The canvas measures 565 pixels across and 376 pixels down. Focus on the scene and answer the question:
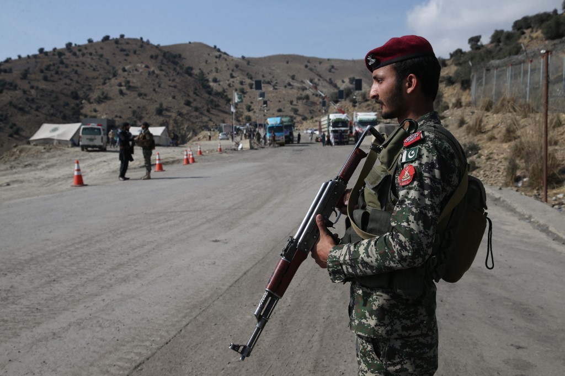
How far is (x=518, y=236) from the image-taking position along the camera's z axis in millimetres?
8141

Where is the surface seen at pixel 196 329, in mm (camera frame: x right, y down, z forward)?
(-760, 1253, 4328)

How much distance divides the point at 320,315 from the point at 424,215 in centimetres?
318

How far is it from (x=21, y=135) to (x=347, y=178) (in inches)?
2973

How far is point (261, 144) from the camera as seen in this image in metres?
46.5

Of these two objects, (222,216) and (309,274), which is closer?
(309,274)

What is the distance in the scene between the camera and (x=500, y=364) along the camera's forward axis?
3.78 meters

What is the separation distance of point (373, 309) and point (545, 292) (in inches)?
176

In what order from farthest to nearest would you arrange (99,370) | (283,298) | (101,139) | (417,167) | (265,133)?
1. (265,133)
2. (101,139)
3. (283,298)
4. (99,370)
5. (417,167)

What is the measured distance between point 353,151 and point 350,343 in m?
2.31

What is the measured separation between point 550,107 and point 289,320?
52.5 feet

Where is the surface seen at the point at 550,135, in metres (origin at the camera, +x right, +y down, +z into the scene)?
(7.44, -1.45, 13.55)

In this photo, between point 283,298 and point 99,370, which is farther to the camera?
point 283,298

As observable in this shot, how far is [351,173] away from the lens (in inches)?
89.5

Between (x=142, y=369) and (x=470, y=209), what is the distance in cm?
276

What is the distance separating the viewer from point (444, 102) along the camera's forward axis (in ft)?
128

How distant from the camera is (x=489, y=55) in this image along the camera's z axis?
45.5 meters

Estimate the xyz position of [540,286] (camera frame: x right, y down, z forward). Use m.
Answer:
(2.99, 1.15, 5.67)

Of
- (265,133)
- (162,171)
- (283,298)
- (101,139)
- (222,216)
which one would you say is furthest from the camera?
(265,133)

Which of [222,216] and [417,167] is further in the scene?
[222,216]

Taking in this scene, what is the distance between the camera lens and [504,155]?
15102mm

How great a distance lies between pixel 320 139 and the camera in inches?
2293

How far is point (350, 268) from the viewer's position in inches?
73.9
